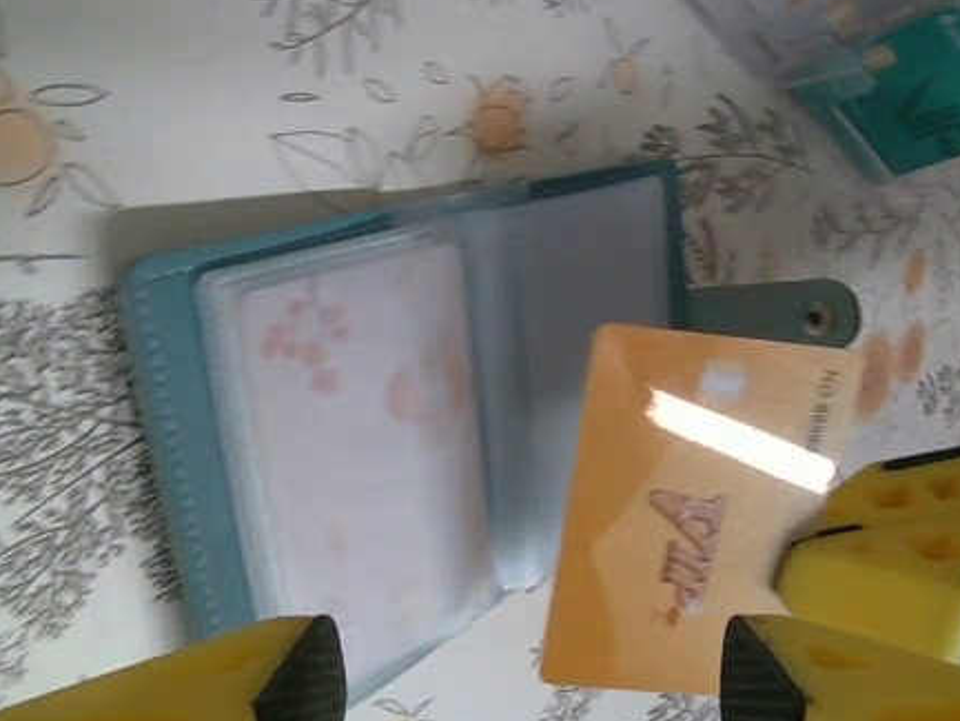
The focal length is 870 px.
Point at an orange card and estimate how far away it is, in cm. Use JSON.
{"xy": [712, 435], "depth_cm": 17.3}
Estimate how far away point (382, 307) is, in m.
0.17
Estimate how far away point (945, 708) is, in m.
0.07
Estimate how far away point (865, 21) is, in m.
0.25
